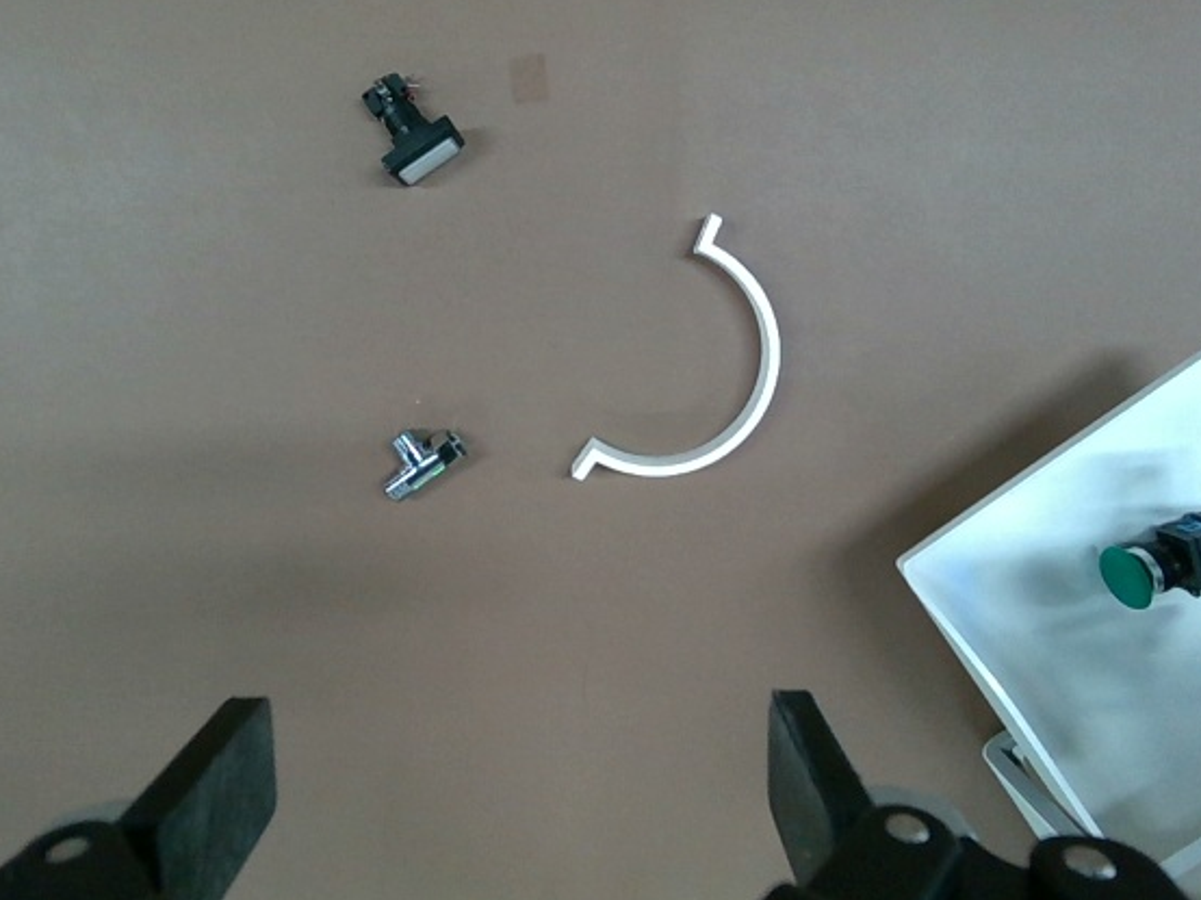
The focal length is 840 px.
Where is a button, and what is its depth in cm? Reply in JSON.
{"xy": [1167, 560], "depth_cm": 49.1}
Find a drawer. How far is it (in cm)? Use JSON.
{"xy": [1028, 625], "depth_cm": 51.4}
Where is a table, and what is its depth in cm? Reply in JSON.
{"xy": [523, 807], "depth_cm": 60.7}
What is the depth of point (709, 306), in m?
0.561
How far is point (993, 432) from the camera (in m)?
0.576
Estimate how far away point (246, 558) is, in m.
0.578
